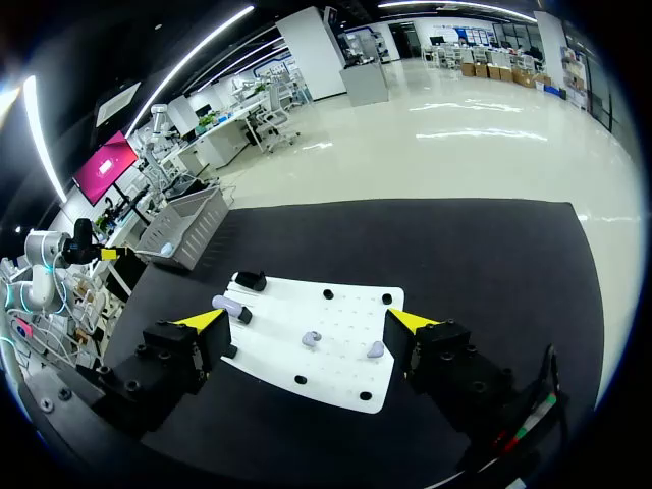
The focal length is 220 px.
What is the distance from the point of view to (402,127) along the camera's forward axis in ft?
7.20

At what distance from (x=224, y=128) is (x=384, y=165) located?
324.5 cm

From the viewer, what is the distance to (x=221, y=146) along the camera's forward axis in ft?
11.68

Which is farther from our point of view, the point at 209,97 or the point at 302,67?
the point at 209,97

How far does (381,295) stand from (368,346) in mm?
69

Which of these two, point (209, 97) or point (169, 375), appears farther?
point (209, 97)

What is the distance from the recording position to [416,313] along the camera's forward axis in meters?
0.23

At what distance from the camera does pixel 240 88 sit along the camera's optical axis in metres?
3.93

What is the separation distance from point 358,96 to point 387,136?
5.636 ft

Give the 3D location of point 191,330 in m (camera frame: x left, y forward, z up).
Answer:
(0.051, 0.073, -0.039)

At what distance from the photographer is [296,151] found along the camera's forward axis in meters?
2.79

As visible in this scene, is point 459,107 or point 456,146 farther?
point 459,107

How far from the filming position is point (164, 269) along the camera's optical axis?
1.738 ft

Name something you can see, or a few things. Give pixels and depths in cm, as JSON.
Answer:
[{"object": "board", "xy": [336, 305], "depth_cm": 27.7}]

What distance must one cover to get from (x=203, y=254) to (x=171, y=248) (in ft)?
0.63

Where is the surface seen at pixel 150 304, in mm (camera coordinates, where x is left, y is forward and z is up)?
(450, 447, -182)

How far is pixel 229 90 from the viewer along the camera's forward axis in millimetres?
4870

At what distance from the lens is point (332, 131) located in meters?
2.81
